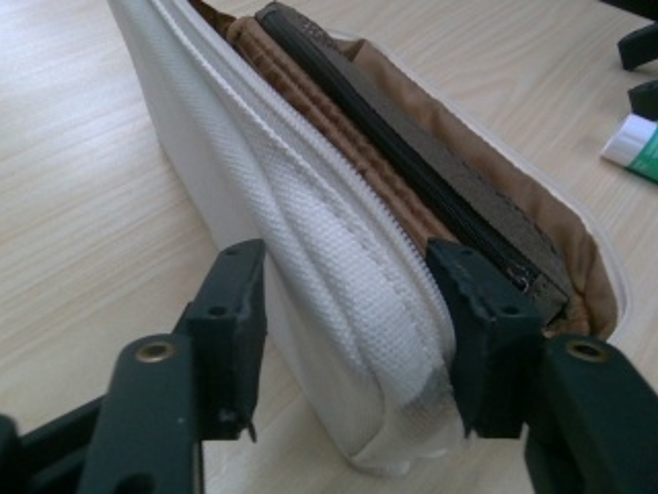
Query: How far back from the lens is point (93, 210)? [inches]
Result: 7.8 inches.
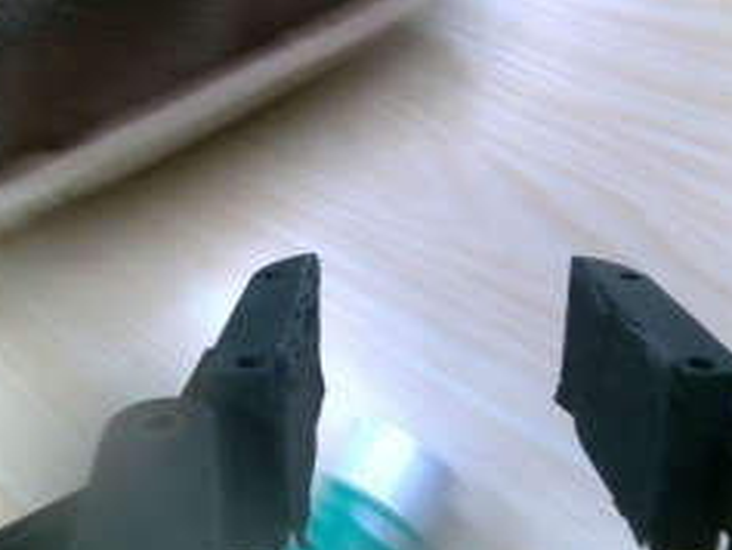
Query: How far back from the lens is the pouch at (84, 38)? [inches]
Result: 7.0 inches.
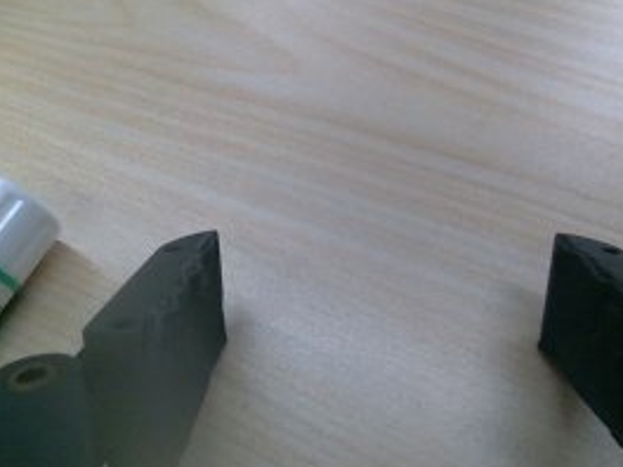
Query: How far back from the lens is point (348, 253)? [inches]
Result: 4.6 inches.
